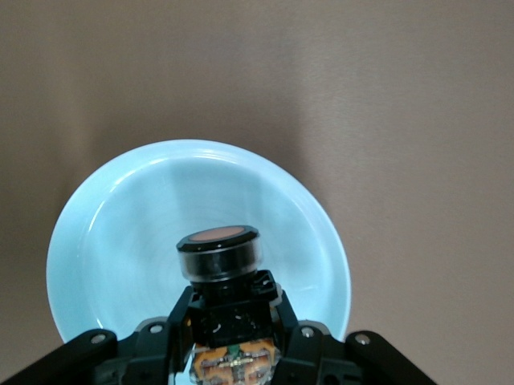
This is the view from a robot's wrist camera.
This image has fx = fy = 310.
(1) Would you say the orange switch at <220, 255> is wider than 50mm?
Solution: no
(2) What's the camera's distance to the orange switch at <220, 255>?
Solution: 12.5cm
